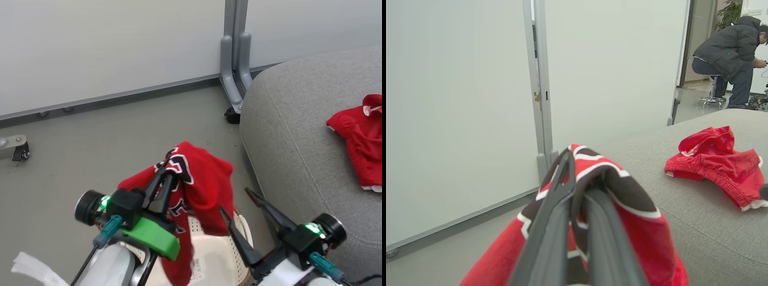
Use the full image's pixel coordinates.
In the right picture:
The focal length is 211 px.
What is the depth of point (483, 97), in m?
0.710
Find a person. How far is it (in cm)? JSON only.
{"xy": [730, 55], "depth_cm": 225.8}
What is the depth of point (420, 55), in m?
0.575
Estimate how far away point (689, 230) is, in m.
0.383
